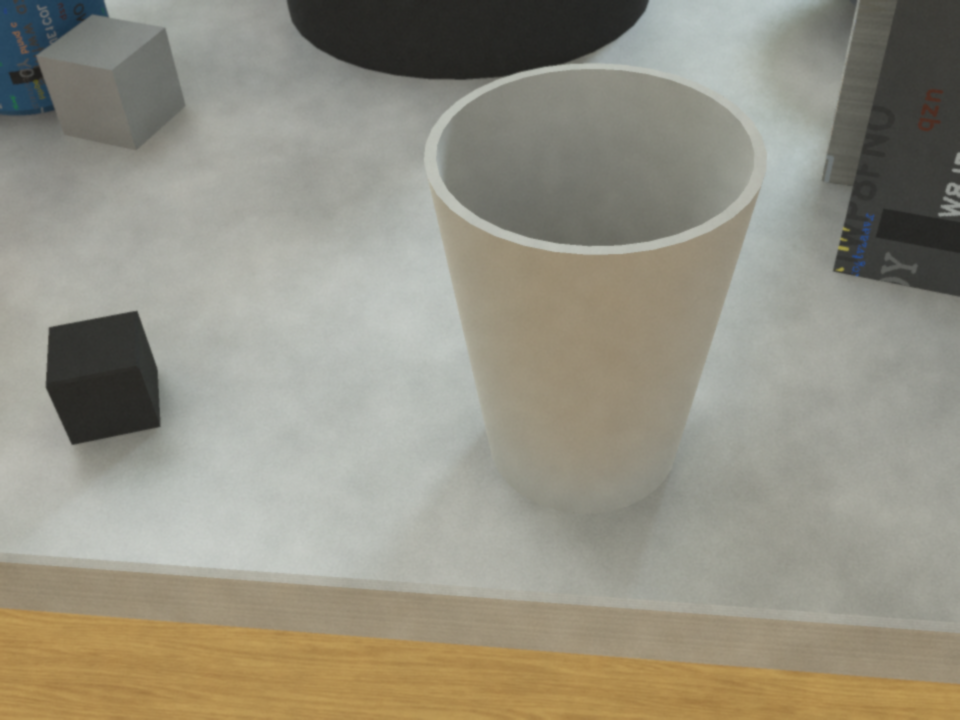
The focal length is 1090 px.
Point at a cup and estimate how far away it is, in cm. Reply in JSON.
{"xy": [591, 316], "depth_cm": 25.7}
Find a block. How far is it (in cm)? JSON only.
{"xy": [112, 81], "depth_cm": 45.7}
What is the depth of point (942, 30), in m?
0.328
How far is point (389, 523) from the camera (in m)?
0.326
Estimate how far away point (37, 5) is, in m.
0.471
